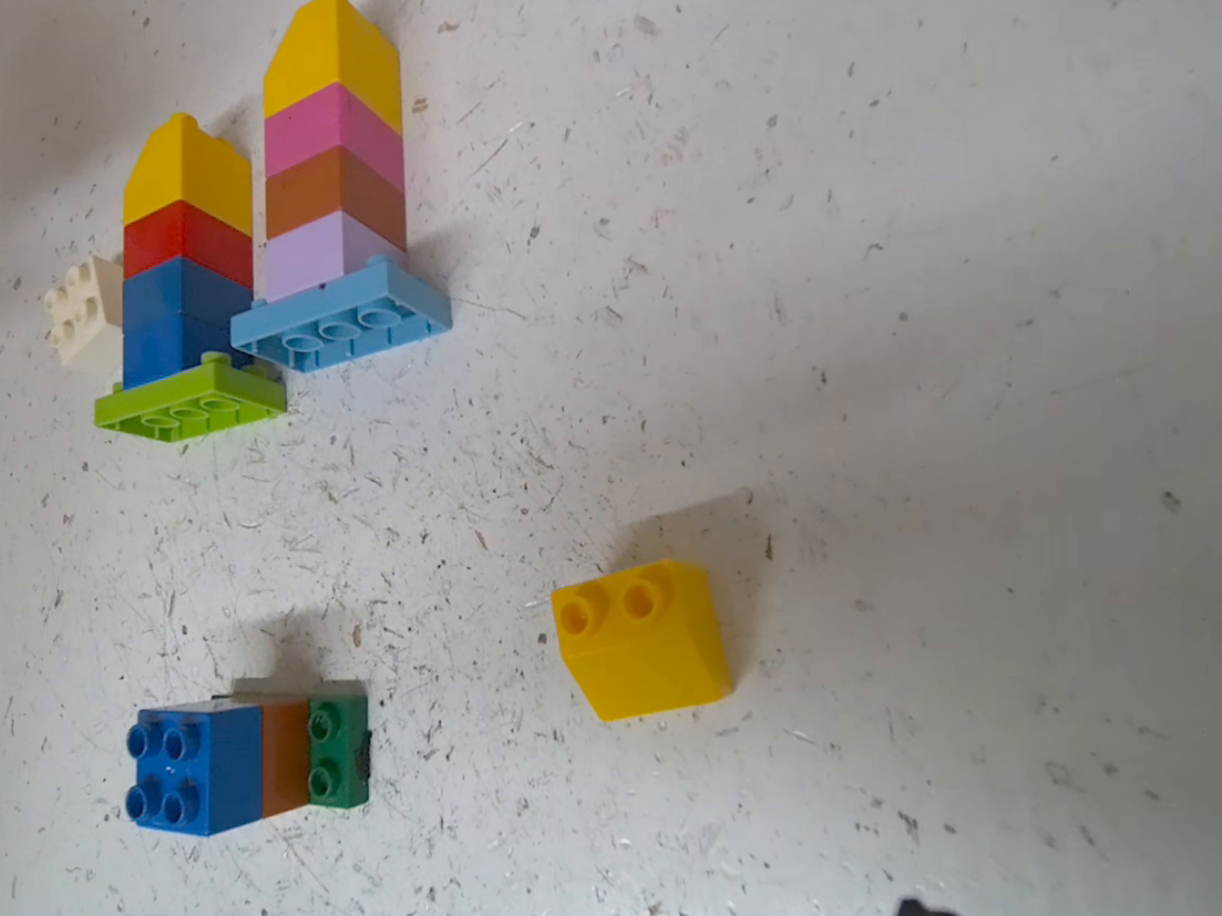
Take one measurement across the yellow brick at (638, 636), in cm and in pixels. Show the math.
Actual size ≈ 3.6 cm
Endpoints: (623, 571), (656, 711)
Apparent size = √((656 − 623)² + (711 − 571)²) = 144 px
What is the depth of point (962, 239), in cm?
17.3
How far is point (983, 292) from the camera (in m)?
0.170
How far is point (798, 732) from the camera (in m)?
0.180
